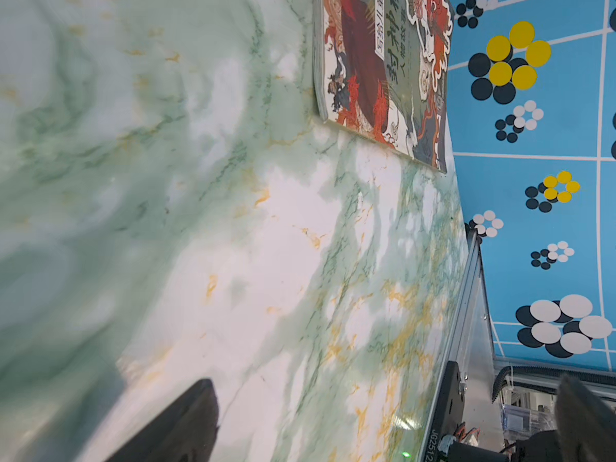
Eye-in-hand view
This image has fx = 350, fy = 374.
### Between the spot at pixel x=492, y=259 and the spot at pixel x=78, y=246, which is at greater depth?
The spot at pixel x=492, y=259.

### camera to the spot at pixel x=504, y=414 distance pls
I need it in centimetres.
63.3 centimeters.

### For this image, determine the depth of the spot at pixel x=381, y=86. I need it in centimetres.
22.9 centimeters.

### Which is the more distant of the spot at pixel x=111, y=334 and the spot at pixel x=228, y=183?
The spot at pixel x=228, y=183.

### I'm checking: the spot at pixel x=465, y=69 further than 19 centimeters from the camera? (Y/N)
Y.

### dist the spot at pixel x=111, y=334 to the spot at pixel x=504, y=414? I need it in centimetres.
74.4 centimeters.

